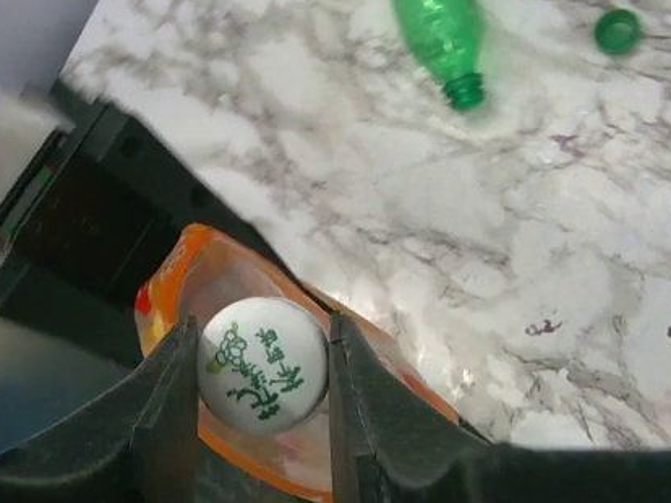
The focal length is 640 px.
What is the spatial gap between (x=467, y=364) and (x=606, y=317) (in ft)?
0.343

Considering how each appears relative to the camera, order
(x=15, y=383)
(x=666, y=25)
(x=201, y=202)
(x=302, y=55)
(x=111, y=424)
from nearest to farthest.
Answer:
(x=111, y=424) < (x=201, y=202) < (x=666, y=25) < (x=302, y=55) < (x=15, y=383)

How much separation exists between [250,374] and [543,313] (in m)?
0.383

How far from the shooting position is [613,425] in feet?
1.466

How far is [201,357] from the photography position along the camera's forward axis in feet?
0.372

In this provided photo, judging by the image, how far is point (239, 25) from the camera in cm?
61.2

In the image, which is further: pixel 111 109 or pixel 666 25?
pixel 666 25

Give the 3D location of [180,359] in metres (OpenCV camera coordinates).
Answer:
(-0.028, 0.019, 0.113)

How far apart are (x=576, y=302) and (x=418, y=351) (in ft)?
0.403

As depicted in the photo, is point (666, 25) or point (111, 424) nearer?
point (111, 424)

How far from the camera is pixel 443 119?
0.516 meters

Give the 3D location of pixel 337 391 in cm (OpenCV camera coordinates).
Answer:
(0.0, 2.2, 10.2)

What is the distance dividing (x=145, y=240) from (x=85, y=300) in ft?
0.128

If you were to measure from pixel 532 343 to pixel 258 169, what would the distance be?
283mm

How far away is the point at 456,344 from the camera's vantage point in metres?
0.497

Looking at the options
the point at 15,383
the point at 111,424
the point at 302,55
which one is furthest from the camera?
the point at 15,383

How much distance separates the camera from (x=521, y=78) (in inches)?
19.41

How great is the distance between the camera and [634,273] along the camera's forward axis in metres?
0.449

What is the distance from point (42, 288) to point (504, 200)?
36.8 centimetres

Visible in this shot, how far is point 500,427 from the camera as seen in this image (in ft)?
1.571

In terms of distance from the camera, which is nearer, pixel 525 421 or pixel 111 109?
pixel 111 109

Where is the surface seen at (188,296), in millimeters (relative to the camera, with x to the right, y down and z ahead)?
(-44, 13, 190)

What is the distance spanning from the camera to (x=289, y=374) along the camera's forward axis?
0.129 metres
